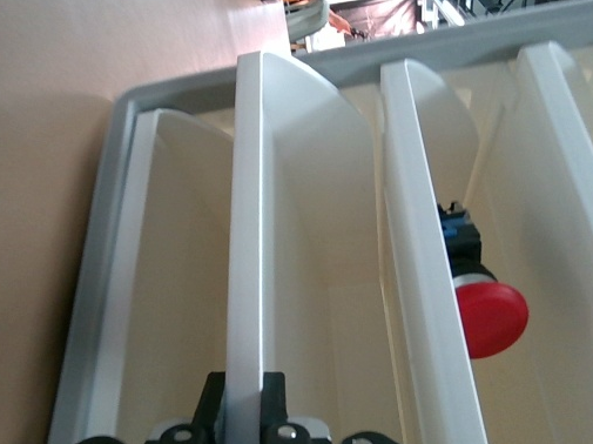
Give the depth of the point @ column 247, row 327 relative to the camera. Give it in cm.
Answer:
Roughly 15.2 cm
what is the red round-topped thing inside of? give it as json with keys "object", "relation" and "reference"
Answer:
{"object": "red push button", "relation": "in", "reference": "compartment of the pale bin"}
Range to the point at column 536, row 357, in cm?
Answer:
Roughly 22.4 cm
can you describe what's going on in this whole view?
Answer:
the camera is looking down into a pale bin with a grey rim, split into compartments by white dividers. a red push button with a black body is in a compartment on the right, and the black gripper fingers show at the bottom edge. there's some blurry clutter in the background at the top.
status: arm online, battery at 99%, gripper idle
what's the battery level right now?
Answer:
99%
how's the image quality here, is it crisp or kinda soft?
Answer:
kinda soft and a bit grainy
